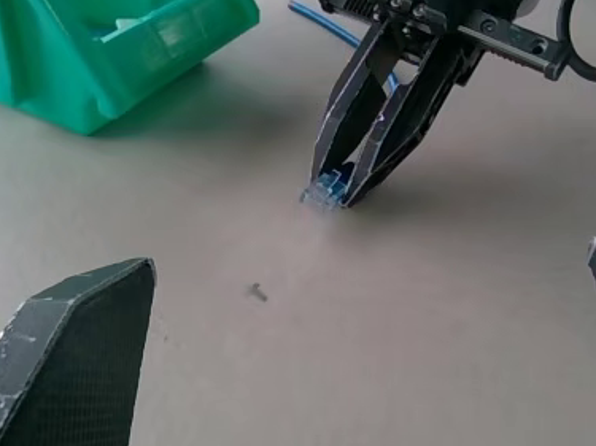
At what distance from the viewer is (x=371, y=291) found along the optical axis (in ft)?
0.716

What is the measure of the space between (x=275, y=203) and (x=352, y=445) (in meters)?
0.109

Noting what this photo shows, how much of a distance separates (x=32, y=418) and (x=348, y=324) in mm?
150

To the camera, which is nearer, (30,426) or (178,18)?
(30,426)

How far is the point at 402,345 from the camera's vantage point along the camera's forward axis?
201 mm

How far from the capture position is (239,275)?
0.218 meters

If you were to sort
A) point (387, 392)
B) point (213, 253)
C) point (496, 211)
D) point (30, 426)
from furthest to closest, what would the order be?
1. point (496, 211)
2. point (213, 253)
3. point (387, 392)
4. point (30, 426)

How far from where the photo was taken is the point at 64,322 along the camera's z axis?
7.0 cm

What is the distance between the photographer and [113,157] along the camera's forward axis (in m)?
0.264

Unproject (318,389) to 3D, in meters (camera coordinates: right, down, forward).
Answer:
(0.006, 0.049, 0.183)

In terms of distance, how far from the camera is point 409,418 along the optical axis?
0.586 feet

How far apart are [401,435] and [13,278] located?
5.20 inches

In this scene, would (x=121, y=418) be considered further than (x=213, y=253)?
No

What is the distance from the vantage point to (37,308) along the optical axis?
0.239ft

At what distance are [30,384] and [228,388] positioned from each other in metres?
0.122

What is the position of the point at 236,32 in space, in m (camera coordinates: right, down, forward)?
(-0.032, -0.098, 0.326)

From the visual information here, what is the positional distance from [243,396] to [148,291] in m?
0.090

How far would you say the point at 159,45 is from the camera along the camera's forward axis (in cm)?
27.9

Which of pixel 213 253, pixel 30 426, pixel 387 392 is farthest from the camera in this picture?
pixel 213 253

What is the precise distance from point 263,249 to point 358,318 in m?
0.045

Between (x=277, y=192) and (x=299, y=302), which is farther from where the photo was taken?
(x=277, y=192)

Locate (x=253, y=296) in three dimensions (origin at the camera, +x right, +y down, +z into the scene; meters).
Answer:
(-0.015, 0.025, 0.211)

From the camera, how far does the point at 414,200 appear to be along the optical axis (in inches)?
10.34
